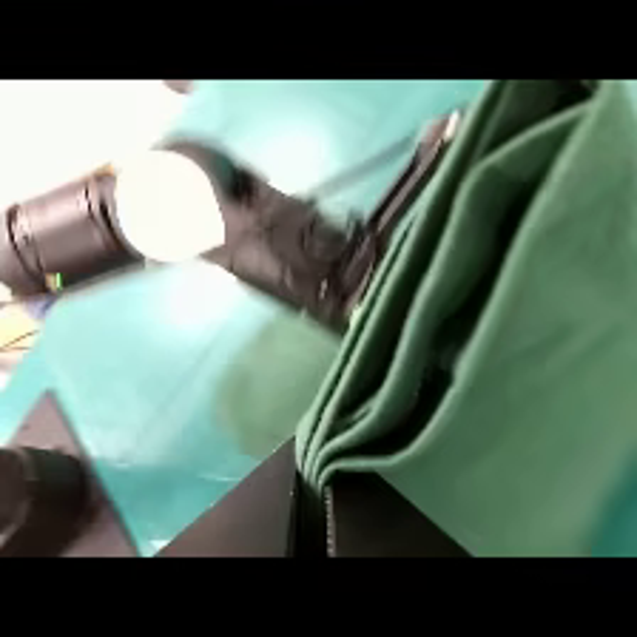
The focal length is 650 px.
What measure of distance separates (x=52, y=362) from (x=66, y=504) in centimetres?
19.5

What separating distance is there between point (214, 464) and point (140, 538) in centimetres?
11.3

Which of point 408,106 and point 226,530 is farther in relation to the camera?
point 408,106

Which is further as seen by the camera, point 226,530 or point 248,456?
point 248,456

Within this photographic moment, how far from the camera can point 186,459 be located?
611 mm

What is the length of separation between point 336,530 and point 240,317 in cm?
49.7

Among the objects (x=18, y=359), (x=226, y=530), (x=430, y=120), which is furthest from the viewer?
(x=18, y=359)

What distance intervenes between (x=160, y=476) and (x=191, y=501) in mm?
50

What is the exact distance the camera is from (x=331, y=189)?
1.909ft

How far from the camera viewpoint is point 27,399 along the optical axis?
80.4 centimetres

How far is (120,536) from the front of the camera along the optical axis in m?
0.640

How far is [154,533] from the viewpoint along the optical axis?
0.615 m

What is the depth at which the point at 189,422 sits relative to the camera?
62.0 centimetres

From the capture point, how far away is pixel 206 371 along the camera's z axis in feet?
2.042

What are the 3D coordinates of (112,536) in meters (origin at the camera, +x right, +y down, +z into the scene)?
(-0.163, 0.181, 0.648)

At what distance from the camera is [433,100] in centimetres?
53.6

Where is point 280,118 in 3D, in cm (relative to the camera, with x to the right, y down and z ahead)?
(0.3, -23.4, 64.6)

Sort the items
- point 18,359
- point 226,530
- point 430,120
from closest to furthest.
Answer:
point 226,530
point 430,120
point 18,359

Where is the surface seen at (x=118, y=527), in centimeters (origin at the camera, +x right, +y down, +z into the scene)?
(-15.7, 17.2, 64.6)

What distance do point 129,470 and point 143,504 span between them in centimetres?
4.2

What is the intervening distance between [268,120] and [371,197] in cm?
17.1

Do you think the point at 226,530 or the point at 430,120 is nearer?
the point at 226,530

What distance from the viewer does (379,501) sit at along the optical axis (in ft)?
0.411
